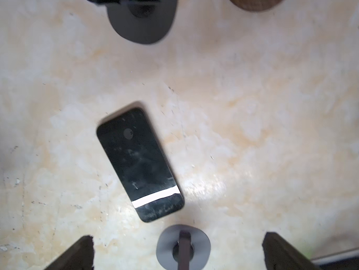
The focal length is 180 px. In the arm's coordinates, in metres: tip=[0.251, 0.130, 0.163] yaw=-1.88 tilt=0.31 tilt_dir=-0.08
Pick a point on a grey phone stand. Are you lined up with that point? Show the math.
Grey phone stand: pixel (183, 249)
Where the gripper would land: (185, 166)
Gap right in the image ≈ -0.002 m
Gap up in the image ≈ -0.107 m
Image right, in the arm's axes = (cos(yaw), sin(yaw)) = (cos(-1.88), sin(-1.88)) = (-0.304, -0.953)
Image up, in the arm's axes = (-sin(yaw), cos(yaw)) = (0.953, -0.304)
Move = gap right * image right + gap up * image up = -0.002 * (-0.304, -0.953) + (-0.107) * (0.953, -0.304) = (-0.101, 0.034) m
Target = tip + move = (0.251, 0.130) + (-0.101, 0.034) = (0.150, 0.164) m
Distance to move = sqrt((-0.101)^2 + 0.034^2) = 0.107 m
Lined up (within 0.02 m)? 0.107 >= 0.02, so no
